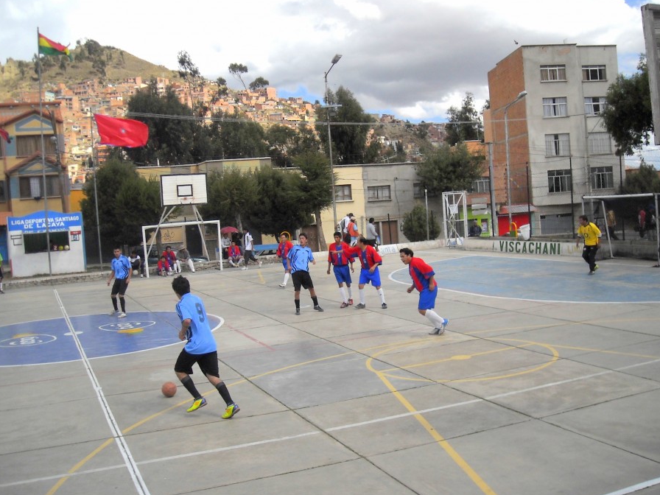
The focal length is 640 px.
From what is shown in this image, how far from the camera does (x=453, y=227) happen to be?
115ft

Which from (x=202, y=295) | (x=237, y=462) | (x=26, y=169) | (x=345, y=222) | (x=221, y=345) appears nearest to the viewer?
(x=237, y=462)

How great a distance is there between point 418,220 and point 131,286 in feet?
91.1

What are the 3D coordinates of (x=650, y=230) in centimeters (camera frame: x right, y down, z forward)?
(1088, -56, 2173)

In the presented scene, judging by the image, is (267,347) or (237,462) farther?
(267,347)

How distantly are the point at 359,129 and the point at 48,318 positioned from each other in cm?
5333

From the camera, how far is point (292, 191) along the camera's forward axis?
47.8m

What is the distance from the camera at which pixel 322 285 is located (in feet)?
71.7

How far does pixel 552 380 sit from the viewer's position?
863cm

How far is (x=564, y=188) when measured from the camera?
52.5 m

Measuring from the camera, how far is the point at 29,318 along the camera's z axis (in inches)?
729

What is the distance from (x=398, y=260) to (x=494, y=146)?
3250cm

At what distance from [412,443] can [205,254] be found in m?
30.3

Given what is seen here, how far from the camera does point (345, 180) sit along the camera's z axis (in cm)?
5349

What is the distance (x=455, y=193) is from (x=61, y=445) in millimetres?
29387

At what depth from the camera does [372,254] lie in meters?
15.3

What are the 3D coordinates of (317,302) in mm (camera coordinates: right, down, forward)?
(-318, 1431, 16694)

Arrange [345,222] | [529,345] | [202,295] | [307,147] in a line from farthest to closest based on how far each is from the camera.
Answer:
[307,147] > [345,222] > [202,295] > [529,345]

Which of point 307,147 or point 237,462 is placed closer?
point 237,462

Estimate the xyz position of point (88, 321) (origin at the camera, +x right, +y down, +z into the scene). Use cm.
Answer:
(-652, 200, 1724)

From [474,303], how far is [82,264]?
77.9ft

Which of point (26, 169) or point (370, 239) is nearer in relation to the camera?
point (370, 239)

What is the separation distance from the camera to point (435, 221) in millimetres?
50534
